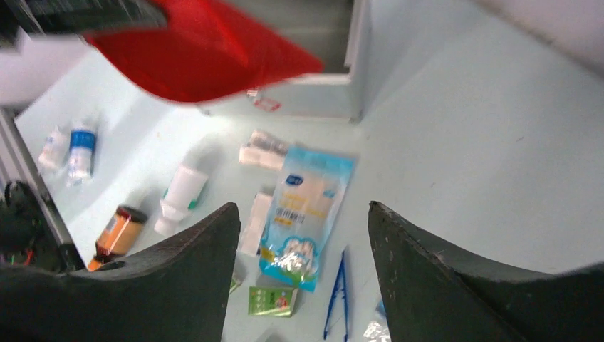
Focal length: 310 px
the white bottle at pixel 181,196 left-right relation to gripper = left
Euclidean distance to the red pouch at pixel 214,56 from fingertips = 157mm
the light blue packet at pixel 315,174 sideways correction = right: 16mm
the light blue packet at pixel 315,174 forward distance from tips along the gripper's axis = 186mm
